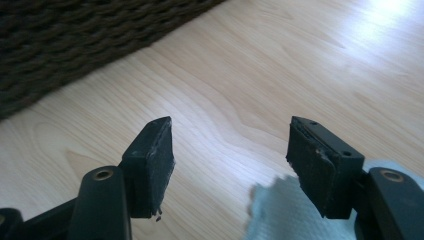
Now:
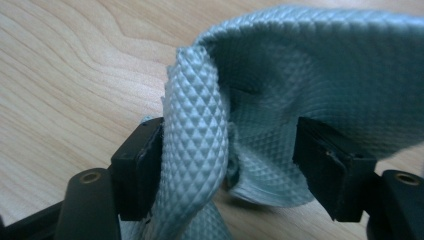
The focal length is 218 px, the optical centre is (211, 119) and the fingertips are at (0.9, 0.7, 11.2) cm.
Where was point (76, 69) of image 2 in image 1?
[214, 145]
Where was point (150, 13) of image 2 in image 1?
[259, 109]
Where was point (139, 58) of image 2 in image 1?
[254, 142]
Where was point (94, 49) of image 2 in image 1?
[224, 132]
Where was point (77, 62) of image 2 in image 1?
[214, 140]
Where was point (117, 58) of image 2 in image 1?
[240, 140]
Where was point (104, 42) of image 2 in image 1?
[231, 127]
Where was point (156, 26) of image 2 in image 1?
[263, 120]
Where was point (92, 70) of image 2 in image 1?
[224, 147]
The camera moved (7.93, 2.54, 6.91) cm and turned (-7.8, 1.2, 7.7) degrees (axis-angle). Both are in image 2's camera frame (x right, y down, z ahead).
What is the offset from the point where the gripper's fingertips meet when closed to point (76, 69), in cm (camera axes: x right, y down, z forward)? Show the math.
Match in image 1: (214, 145)
Lens distortion: small
With the camera's turn undone = (214, 145) rotated by (7.8, -1.2, -7.7) degrees = (211, 115)
Disparity in x = 211 − 76 = 135 px
Pixels from centre = 211 − 211 = 0 px
Depth = (focal length × move right − pixels from centre × move ahead) / disparity = (218 × 7.93 − 0 × 6.91) / 135 = (1728.74 − 0) / 135 = 1728.74 / 135 = 12.8 cm
Right of the camera = (x − centre x) × depth / focal length = (76 − 211) × 12.8 / 218 = -7.9 cm
Down from the camera = (y − centre y) × depth / focal length = (69 − 119) × 12.8 / 218 = -2.9 cm
Offset = (right, down, depth) − fingertips = (-7.9, -2.9, 12.8) − (0.9, 0.7, 11.2) = (-8.8, -3.6, 1.6) cm
Between the fingers? no
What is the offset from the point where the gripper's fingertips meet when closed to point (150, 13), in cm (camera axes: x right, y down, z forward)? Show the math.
Match in image 1: (259, 109)
Lens distortion: small
With the camera's turn undone = (259, 109) rotated by (7.8, -1.2, -7.7) degrees = (251, 73)
Disparity in x = 251 − 150 = 101 px
Pixels from centre = 251 − 211 = 40 px
Depth = (focal length × move right − pixels from centre × move ahead) / disparity = (218 × 7.93 − 40 × 6.91) / 101 = (1728.74 − 276.4) / 101 = 1452.34 / 101 = 14.4 cm
Right of the camera = (x − centre x) × depth / focal length = (150 − 211) × 14.4 / 218 = -4.0 cm
Down from the camera = (y − centre y) × depth / focal length = (13 − 119) × 14.4 / 218 = -7.0 cm
Offset = (right, down, depth) − fingertips = (-4.0, -7.0, 14.4) − (0.9, 0.7, 11.2) = (-4.9, -7.7, 3.2) cm
Between the fingers? no
